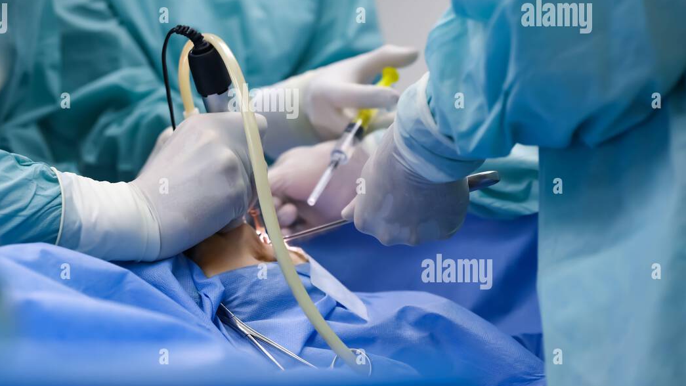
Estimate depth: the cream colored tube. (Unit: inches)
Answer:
35.7 inches
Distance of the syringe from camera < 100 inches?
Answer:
Yep
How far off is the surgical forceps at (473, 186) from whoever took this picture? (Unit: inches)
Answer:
39.9 inches
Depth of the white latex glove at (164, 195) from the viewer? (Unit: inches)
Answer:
39.4 inches
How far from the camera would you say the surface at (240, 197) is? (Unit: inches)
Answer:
40.5 inches
